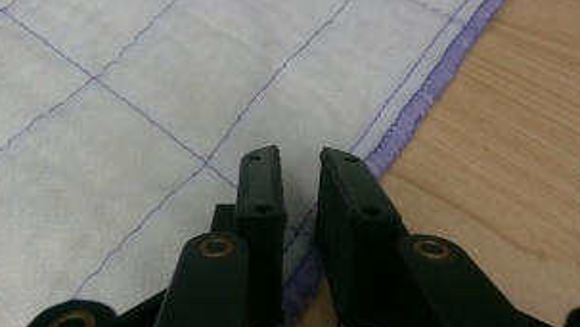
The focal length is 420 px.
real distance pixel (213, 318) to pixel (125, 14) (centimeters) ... 12
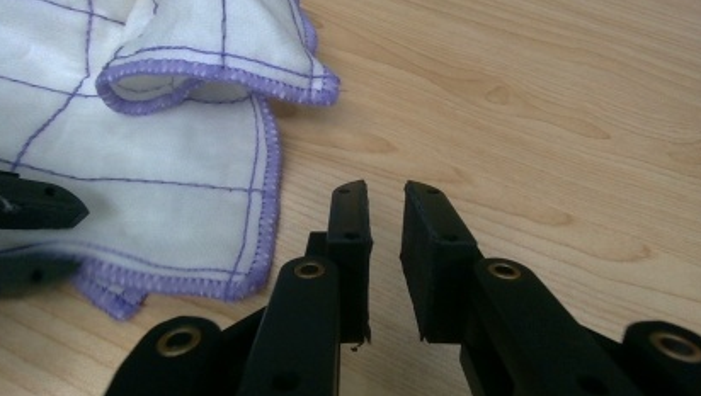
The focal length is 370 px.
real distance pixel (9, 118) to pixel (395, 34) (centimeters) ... 19
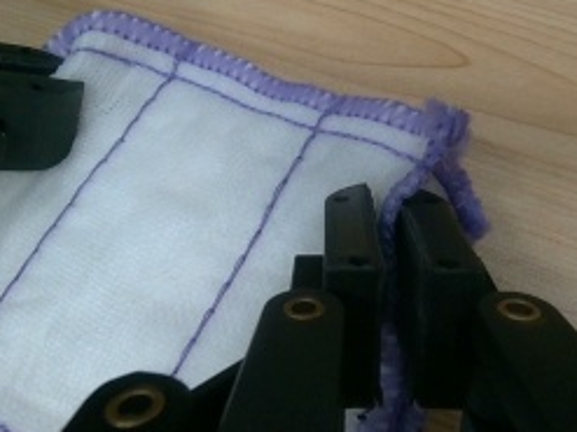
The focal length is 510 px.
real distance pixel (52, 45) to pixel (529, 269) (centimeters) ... 13
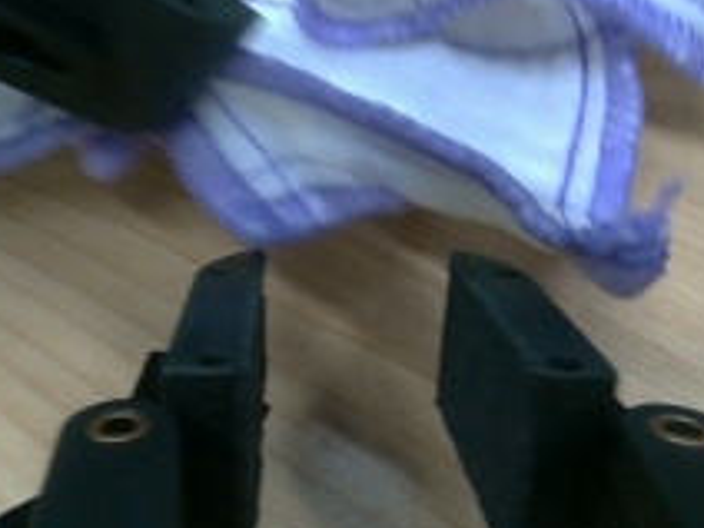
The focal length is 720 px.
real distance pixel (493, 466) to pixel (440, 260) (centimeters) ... 6
